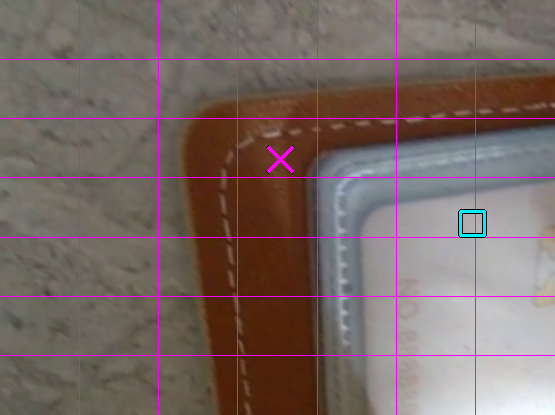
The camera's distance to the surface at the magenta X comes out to 7.2 centimetres.
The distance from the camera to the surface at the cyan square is 7.5 centimetres.
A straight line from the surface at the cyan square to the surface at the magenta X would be 2.3 centimetres long.
